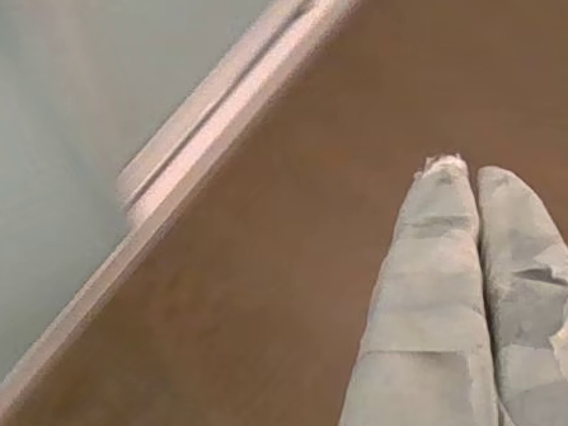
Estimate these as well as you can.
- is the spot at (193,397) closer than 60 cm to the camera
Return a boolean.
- False
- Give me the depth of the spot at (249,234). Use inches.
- 36.7 in
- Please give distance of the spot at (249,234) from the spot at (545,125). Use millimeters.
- 393 mm
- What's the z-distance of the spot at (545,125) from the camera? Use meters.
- 0.995 m
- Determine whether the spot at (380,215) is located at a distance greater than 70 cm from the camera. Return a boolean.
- True
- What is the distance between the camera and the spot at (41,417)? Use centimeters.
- 85.2 cm
